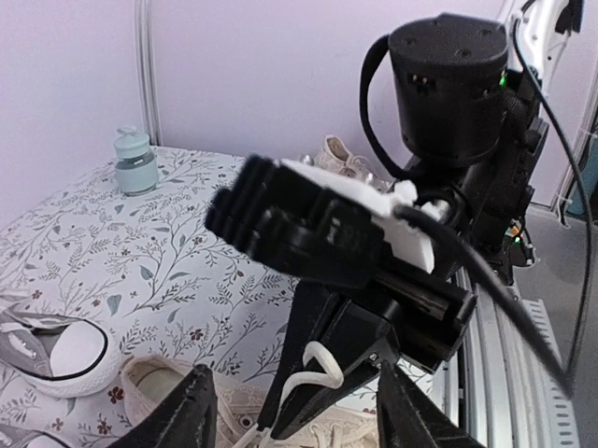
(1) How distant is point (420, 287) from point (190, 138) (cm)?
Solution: 76.3 cm
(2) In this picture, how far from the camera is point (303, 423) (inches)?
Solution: 5.3 in
